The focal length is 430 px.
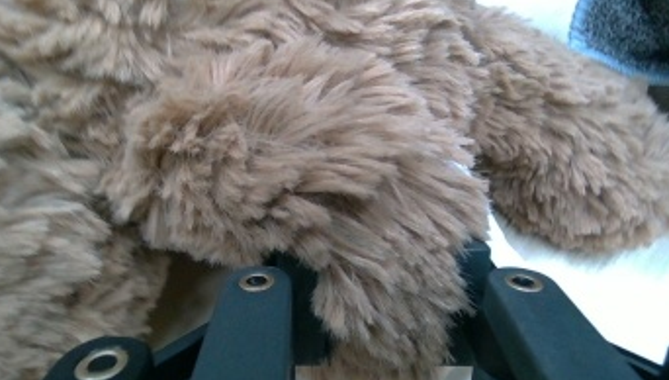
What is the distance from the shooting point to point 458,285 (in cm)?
8.2

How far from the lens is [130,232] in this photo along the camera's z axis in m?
0.095

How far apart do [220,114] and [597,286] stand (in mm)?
163

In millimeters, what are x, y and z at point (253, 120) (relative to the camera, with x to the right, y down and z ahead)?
(-17, -14, 87)

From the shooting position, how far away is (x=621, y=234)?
0.172m

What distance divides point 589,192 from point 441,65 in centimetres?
9.0

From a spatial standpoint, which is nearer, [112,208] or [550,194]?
[112,208]

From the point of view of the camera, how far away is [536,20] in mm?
301

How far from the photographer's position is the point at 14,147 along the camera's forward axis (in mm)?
83

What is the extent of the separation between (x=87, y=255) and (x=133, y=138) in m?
0.027

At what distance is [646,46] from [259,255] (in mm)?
191

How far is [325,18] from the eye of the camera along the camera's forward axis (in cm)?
10.2

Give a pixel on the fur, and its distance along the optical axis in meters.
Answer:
(374,285), 0.082 meters

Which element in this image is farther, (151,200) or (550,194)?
(550,194)

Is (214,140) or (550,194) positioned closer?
(214,140)

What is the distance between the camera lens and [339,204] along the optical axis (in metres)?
0.084

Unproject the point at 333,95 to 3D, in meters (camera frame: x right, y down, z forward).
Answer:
(0.000, -0.020, 0.091)

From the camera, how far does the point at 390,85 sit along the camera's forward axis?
93mm
